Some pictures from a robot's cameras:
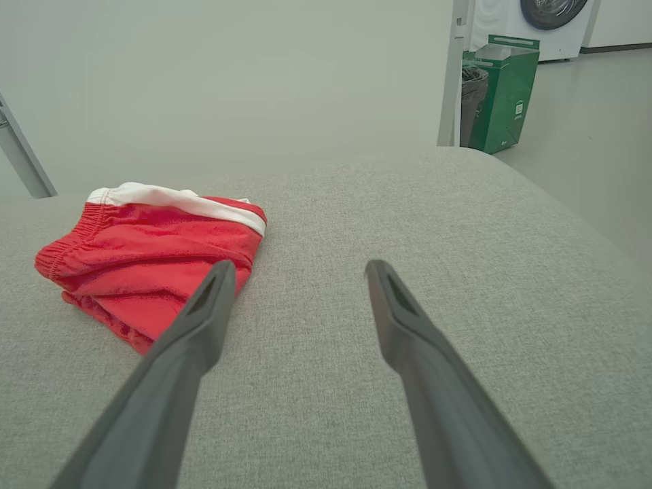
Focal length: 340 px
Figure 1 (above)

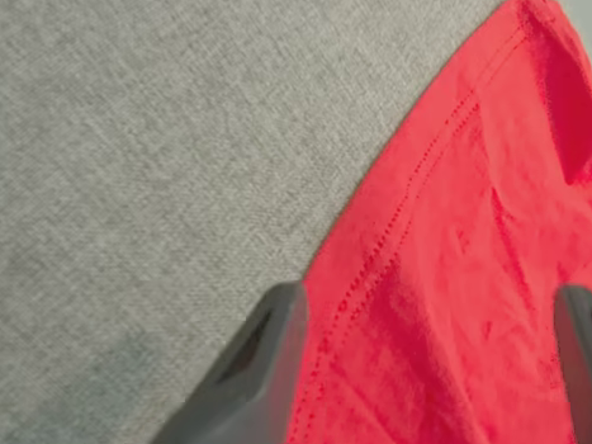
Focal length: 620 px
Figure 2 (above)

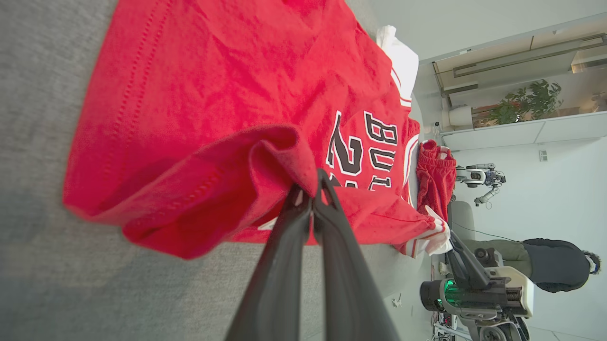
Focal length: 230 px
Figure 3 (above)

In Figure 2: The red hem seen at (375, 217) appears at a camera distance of 15.7 cm.
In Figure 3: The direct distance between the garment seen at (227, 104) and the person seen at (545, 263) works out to 304.8 cm.
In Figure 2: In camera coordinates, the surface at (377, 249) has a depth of 15.5 cm.
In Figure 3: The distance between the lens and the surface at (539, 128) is 243.4 cm.
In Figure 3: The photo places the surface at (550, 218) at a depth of 245.7 cm.
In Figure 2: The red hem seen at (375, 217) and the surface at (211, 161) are 4.5 cm apart.
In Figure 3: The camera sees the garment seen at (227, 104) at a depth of 11.7 cm.
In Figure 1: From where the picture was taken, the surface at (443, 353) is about 7.5 cm away.
